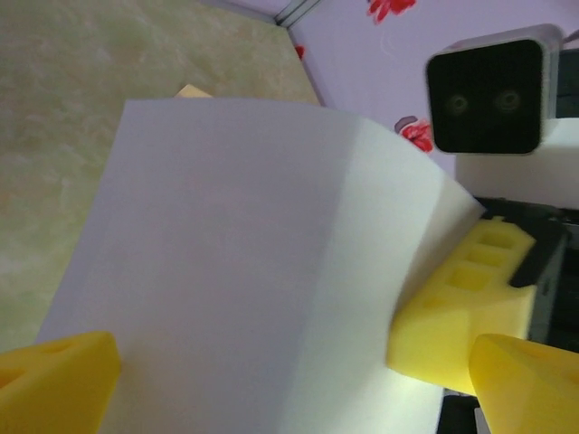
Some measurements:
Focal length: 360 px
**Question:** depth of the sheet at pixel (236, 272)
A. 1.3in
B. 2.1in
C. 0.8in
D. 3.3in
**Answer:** D.

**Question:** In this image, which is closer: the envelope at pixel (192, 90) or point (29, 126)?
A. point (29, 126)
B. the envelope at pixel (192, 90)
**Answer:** A.

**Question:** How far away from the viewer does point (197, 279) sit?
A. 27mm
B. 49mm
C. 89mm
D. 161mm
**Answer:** C.

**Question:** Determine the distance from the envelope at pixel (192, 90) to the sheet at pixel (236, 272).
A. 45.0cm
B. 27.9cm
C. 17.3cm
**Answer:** A.

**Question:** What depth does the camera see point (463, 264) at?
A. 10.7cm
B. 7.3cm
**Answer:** A.

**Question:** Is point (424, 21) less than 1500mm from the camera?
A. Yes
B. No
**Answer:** A.

